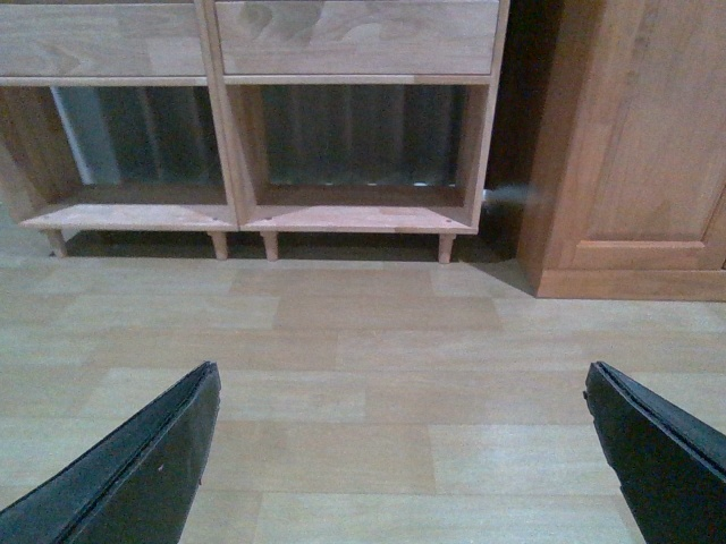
How far from the camera would you say the darker cabinet at (x=634, y=137) is?
I'd say 88.6 centimetres.
Given pixel (x=408, y=303) and pixel (x=624, y=381), return the one farther from the camera.
Looks like pixel (x=408, y=303).
From where the camera is, is pixel (x=365, y=339) the more distant one compared to pixel (x=381, y=421)?
yes
Taking 300 centimetres as the threshold, is pixel (x=507, y=265) beyond it from the camera?
no
Estimate the camera's range to pixel (x=203, y=28).
I'd estimate 89.1 centimetres.
Distance of pixel (x=560, y=315) from the lens?
It's roughly 100.3 centimetres from the lens.
